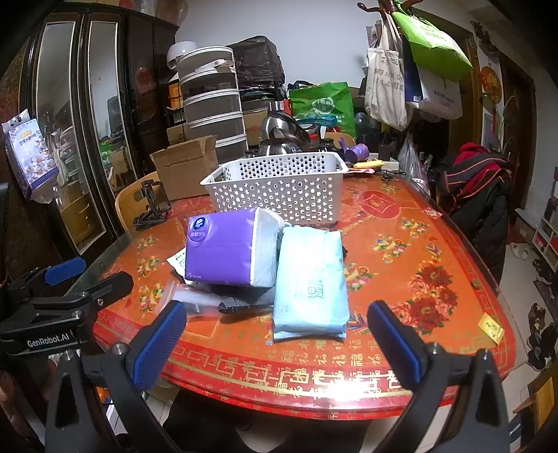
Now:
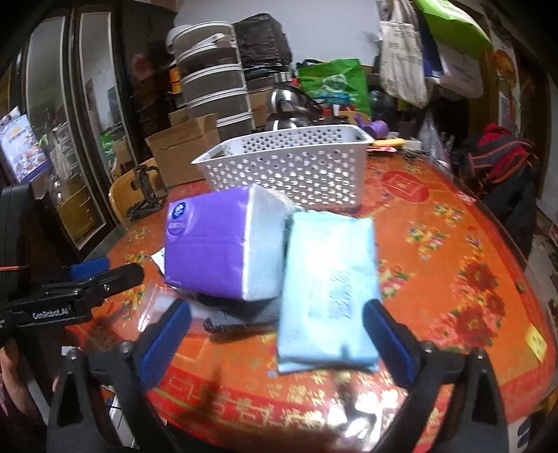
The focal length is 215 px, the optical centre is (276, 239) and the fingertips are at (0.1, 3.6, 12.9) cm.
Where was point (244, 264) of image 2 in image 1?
[252, 261]
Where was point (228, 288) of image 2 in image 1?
[240, 277]
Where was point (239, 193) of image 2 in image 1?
[247, 213]
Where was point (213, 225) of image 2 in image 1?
[228, 235]
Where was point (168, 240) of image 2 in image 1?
[190, 246]
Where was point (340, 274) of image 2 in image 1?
[316, 269]
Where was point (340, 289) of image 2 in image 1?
[316, 279]
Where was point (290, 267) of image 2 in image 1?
[281, 265]
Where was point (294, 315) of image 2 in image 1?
[285, 296]
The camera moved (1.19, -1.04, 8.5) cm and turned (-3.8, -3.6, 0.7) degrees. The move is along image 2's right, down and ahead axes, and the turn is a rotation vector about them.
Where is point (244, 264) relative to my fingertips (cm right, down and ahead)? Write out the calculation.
Same point in image 1: (252, 261)
Lens distortion: small
Corrected for the turn = (252, 261) rotated by (3.8, 3.6, -0.7) degrees = (266, 247)
Parallax in x = 266 - 244 = 22 px
Pixels from centre = 266 - 276 = -10 px
Depth = (focal length × move right - pixels from centre × move ahead) / parallax = (215 × 1.19 - (-10) × 8.5) / 22 = (255.85 - (-85)) / 22 = 340.85 / 22 = 15.5 cm
Right of the camera = (x - centre x) × depth / focal length = (244 - 276) × 15.5 / 215 = -2.3 cm
Down from the camera = (y - centre y) × depth / focal length = (264 - 239) × 15.5 / 215 = 1.8 cm
Offset = (right, down, depth) - fingertips = (-2.3, 1.8, 15.5) - (0.1, 3.6, 12.9) = (-2.4, -1.8, 2.6) cm
Between the fingers? no
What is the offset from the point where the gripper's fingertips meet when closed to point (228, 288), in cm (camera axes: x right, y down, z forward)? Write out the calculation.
Same point in image 1: (240, 277)
Lens distortion: small
Corrected for the turn = (240, 277) rotated by (3.8, 3.6, -0.7) degrees = (254, 263)
Parallax in x = 254 - 228 = 26 px
Pixels from centre = 254 - 276 = -22 px
Depth = (focal length × move right - pixels from centre × move ahead) / parallax = (215 × 1.19 - (-22) × 8.5) / 26 = (255.85 - (-187)) / 26 = 442.85 / 26 = 17.0 cm
Right of the camera ≈ -3.9 cm
Down from the camera ≈ 4.1 cm
Offset = (right, down, depth) - fingertips = (-3.9, 4.1, 17.0) - (0.1, 3.6, 12.9) = (-4.0, 0.5, 4.1) cm
Between the fingers? no
